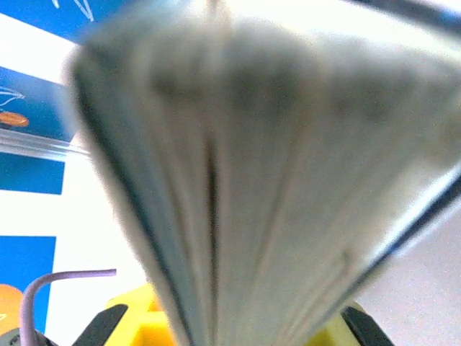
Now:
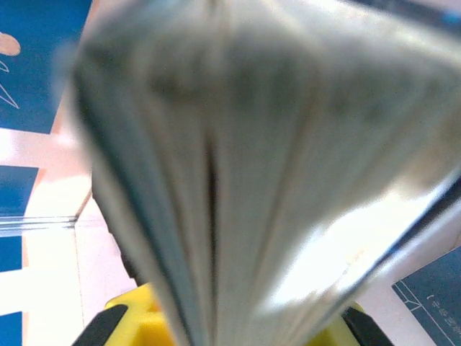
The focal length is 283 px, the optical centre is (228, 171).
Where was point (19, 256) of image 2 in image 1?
[60, 182]
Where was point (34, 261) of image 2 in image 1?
[73, 190]
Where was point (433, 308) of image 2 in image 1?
out of view
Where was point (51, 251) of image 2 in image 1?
[90, 184]
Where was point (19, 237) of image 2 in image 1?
[63, 163]
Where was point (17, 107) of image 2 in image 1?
[91, 20]
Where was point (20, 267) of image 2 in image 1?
[60, 193]
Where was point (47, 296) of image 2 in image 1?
[80, 228]
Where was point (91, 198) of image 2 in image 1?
hidden
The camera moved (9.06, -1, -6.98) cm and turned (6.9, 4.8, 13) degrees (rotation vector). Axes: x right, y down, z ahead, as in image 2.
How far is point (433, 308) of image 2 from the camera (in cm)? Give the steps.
Match in image 1: out of view, so can't triangulate
Depth ~ 18.1 cm
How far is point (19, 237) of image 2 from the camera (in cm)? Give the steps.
Match in image 1: (63, 163)
Lens distortion: small
Without the rotation = (63, 163) rotated by (-6.9, -4.8, -13) degrees = (34, 240)
Parallax in x = 34 - 19 = 15 px
Pixels from centre = 34 - 228 = -194 px
Depth = (focal length * move right - pixels from centre * move ahead) / parallax = (283 * 9.06 - (-194) * (-6.98)) / 15 = (2563.98 - 1354.12) / 15 = 1209.86 / 15 = 80.7 cm
